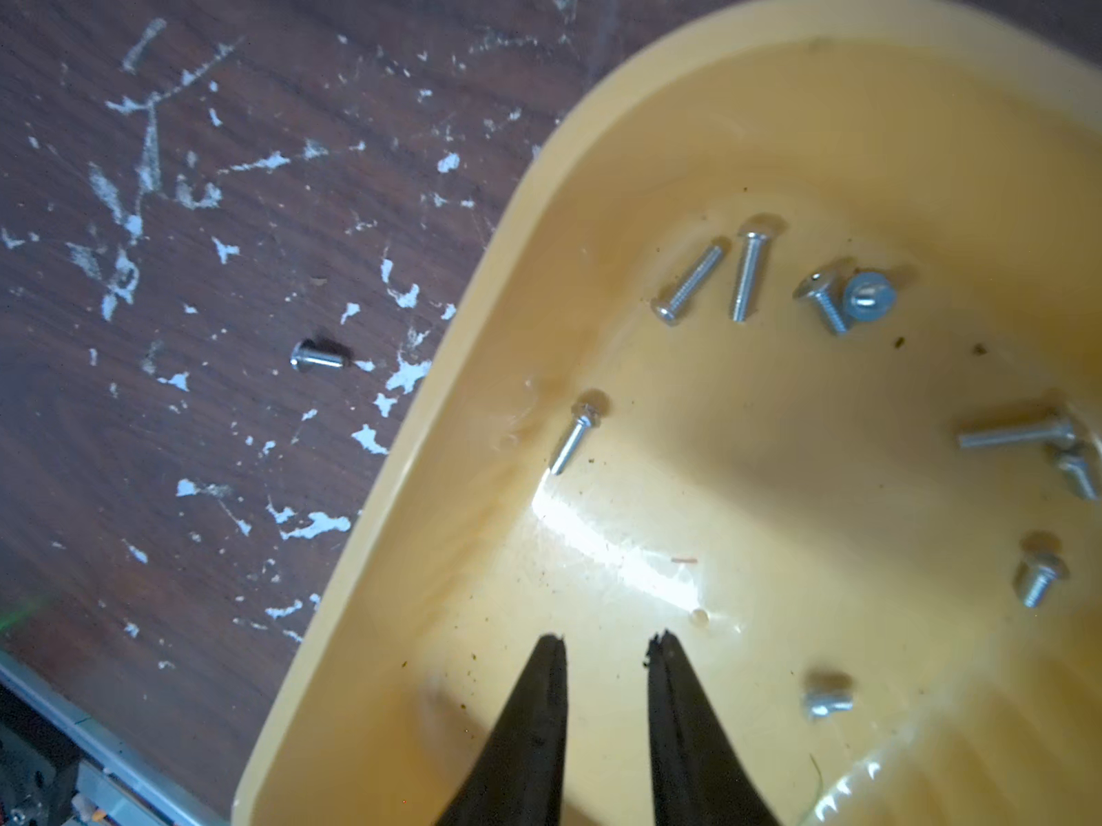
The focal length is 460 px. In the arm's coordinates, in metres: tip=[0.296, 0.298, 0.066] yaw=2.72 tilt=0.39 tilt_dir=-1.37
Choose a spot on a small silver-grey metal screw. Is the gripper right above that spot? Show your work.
Small silver-grey metal screw: pixel (670, 308)
Where the gripper would land: (640, 549)
Gap right in the image ≈ 0.008 m
Gap up in the image ≈ 0.070 m
Image right, in the arm's axes = (cos(yaw), sin(yaw)) = (cos(2.72), sin(2.72)) = (-0.912, 0.409)
Image up, in the arm's axes = (-sin(yaw), cos(yaw)) = (-0.409, -0.912)
Move = gap right × image right + gap up × image up = 0.008 × (-0.912, 0.409) + 0.070 × (-0.409, -0.912) = (-0.036, -0.061) m
New position = tip + move = (0.296, 0.298) + (-0.036, -0.061) = (0.260, 0.237) m
Length of the move = √((-0.036)² + (-0.061)²) = 0.071 m
Lined up (within 0.02 m)? 0.071 ≥ 0.02, so no
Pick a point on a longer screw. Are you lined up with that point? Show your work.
Longer screw: pixel (1056, 431)
Where the gripper would land: (640, 549)
Gap right in the image ≈ 0.105 m
Gap up in the image ≈ 0.042 m
Image right, in the arm's axes = (cos(yaw), sin(yaw)) = (cos(2.72), sin(2.72)) = (-0.912, 0.409)
Image up, in the arm's axes = (-sin(yaw), cos(yaw)) = (-0.409, -0.912)
Move = gap right × image right + gap up × image up = 0.105 × (-0.912, 0.409) + 0.042 × (-0.409, -0.912) = (-0.113, 0.005) m
New position = tip + move = (0.296, 0.298) + (-0.113, 0.005) = (0.183, 0.303) m
Length of the move = √((-0.113)² + 0.005²) = 0.113 m
Lined up (within 0.02 m)? 0.113 ≥ 0.02, so no
